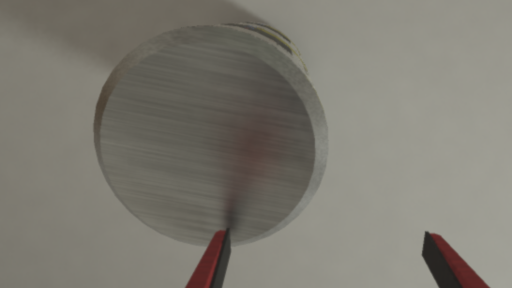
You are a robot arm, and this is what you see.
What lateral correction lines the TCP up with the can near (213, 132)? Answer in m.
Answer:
Left: 0.030 m.
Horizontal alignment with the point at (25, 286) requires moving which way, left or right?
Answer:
Left.
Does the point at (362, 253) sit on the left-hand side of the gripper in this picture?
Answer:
No.
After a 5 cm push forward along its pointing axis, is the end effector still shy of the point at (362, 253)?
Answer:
Yes.
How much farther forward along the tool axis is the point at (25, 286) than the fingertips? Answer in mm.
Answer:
120 mm.
